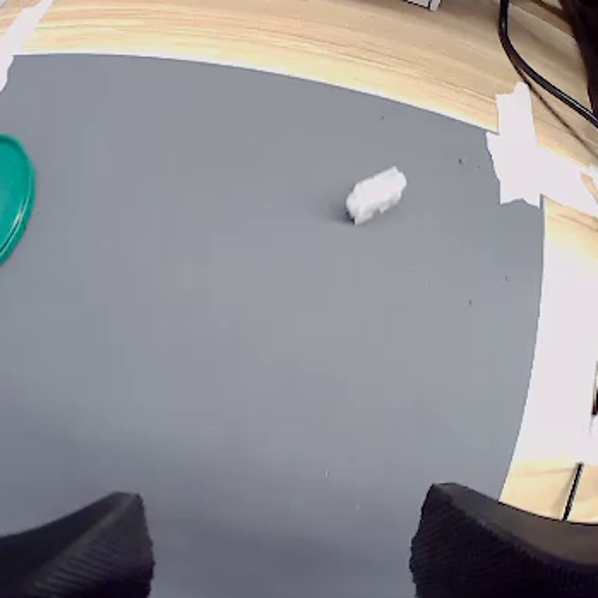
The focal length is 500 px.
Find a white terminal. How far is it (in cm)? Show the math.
Location: (374, 196)
Edges: (346, 209), (405, 180)
Size in the image = sqrt((405 - 346)**2 + (209 - 180)**2) = 66 px
Physical size ~ 3.1 cm
Distance from the camera = focal length * physical size / size in the image = 500 * 3.1 / 66 = 23.5 cm
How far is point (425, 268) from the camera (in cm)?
23.0
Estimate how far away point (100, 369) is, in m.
0.21
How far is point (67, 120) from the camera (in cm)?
24.8
